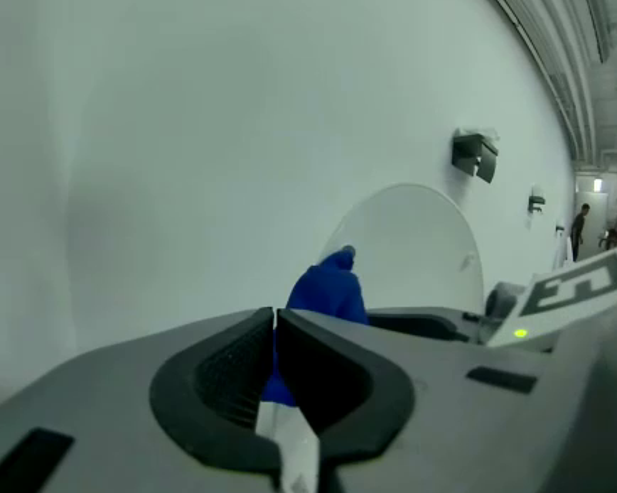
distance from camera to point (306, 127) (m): 0.428
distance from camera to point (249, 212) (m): 0.431
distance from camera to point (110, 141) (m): 0.273
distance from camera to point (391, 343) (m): 0.081
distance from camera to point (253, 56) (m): 0.334
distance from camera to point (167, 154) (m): 0.330
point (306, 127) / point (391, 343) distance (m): 0.460
